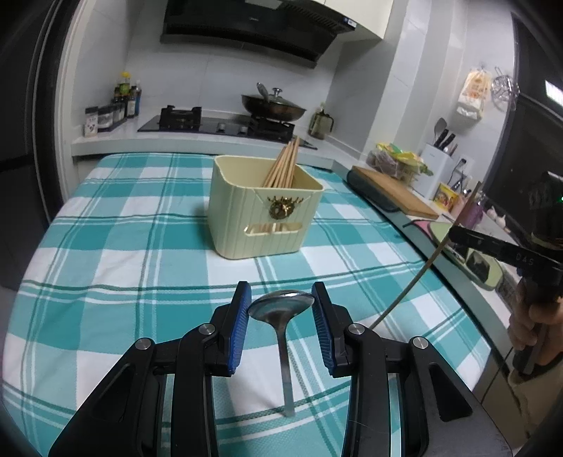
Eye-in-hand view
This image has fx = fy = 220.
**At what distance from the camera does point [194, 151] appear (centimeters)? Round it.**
Somewhere near 64 centimeters.

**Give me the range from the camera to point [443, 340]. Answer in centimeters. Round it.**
28 centimeters.

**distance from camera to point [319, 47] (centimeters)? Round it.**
Around 85 centimeters.

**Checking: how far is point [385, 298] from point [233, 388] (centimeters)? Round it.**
Estimated: 29 centimeters.

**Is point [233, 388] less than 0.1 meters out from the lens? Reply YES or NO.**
NO

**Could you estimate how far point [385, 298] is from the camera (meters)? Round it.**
It's roughly 0.34 meters from the lens.

